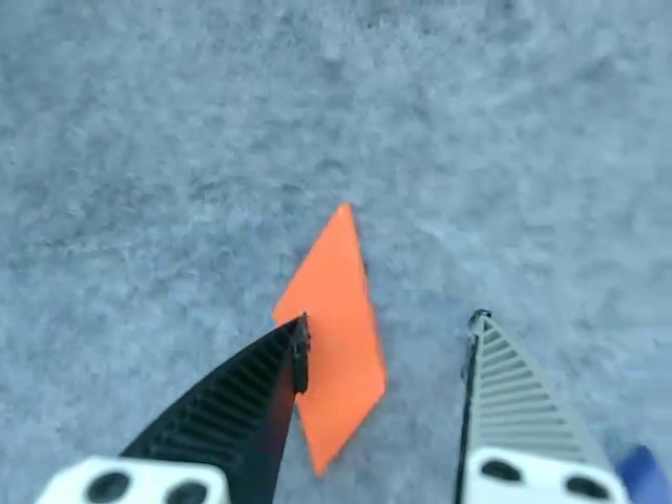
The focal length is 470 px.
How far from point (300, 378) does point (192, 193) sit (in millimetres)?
54

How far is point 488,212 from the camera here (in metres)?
0.115

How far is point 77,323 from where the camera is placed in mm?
135

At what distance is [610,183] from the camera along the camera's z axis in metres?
0.110

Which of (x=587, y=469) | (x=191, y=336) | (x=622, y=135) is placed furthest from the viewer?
(x=191, y=336)

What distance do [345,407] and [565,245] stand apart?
2.75 inches

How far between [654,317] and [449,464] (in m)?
0.065

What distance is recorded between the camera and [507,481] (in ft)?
0.239

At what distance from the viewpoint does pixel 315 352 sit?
0.127m

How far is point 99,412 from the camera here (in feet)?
0.464

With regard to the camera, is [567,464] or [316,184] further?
[316,184]

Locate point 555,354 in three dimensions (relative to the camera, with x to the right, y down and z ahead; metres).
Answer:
(0.056, 0.026, 0.121)

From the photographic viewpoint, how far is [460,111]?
0.110 m

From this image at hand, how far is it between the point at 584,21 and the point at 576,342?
0.075 metres

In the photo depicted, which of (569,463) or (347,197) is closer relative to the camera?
(569,463)

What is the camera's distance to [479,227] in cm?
11.6

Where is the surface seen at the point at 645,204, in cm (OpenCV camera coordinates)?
(7.2, -1.1, 11.0)

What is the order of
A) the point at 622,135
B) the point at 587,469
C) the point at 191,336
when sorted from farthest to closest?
the point at 191,336 → the point at 622,135 → the point at 587,469

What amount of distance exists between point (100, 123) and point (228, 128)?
3.3 cm

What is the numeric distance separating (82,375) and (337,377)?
75mm

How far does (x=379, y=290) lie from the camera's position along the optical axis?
0.402 ft

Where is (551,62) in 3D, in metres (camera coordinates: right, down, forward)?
(0.048, -0.042, 0.105)

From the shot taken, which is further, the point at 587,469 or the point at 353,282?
the point at 353,282
